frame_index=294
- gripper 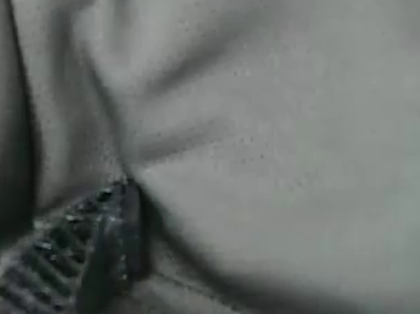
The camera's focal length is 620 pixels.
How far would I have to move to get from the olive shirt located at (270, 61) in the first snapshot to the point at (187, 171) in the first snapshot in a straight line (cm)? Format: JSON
{"answer_cm": 2.8}
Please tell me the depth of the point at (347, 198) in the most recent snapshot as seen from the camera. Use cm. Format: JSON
{"answer_cm": 12.7}
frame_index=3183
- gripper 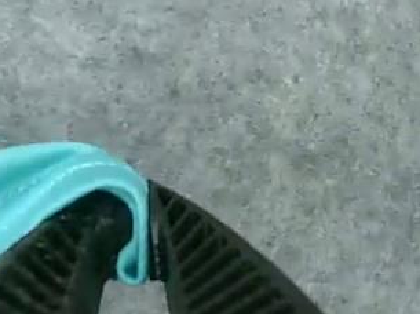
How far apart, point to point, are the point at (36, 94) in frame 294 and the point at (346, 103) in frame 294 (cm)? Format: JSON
{"answer_cm": 6.4}
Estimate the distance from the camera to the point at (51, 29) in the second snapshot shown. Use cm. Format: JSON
{"answer_cm": 16.0}
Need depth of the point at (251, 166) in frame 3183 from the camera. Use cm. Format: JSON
{"answer_cm": 17.7}
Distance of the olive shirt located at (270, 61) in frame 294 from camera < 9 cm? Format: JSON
{"answer": false}
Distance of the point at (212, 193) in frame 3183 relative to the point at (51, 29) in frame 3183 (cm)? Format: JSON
{"answer_cm": 6.2}
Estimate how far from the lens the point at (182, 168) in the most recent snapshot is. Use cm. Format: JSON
{"answer_cm": 17.1}
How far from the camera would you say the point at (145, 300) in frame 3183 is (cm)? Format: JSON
{"answer_cm": 16.9}
